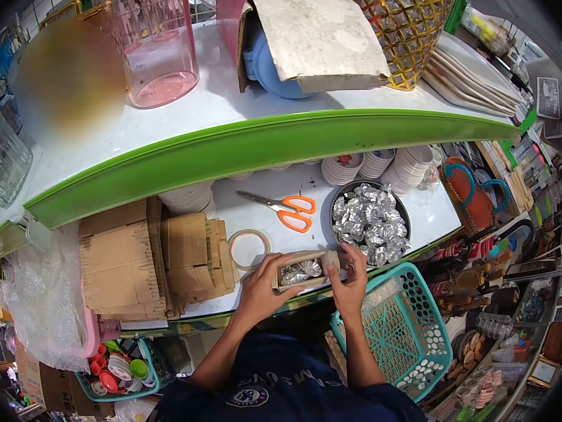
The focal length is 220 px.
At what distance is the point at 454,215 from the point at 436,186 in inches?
4.86

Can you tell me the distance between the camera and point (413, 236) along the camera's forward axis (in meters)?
0.495

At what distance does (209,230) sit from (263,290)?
14.6cm

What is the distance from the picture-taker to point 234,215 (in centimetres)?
47.6

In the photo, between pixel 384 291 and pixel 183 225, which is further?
pixel 384 291

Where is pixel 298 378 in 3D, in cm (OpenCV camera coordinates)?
(3.4, 30.4, 30.5)

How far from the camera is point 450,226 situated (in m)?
0.528

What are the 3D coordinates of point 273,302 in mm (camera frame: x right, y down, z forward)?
(-12, 164, 360)

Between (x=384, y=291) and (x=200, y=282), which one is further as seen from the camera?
(x=384, y=291)

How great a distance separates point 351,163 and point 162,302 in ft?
1.540

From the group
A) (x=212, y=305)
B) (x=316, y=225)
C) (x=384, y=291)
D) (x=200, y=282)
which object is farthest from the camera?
(x=384, y=291)

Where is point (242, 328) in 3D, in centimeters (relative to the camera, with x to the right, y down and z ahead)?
(-6.9, 21.2, 34.2)

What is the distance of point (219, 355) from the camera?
326mm

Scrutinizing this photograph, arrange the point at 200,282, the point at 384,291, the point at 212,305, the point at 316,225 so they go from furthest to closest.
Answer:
the point at 384,291 > the point at 316,225 > the point at 212,305 > the point at 200,282

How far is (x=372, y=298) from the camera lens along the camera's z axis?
569 mm

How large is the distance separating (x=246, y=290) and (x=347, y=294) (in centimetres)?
18.5

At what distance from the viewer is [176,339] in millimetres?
885

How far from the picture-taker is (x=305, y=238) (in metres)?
0.472

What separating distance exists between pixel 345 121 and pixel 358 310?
1.142ft

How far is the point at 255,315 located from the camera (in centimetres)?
34.9

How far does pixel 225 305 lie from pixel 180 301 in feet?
0.302

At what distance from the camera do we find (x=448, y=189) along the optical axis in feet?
2.159
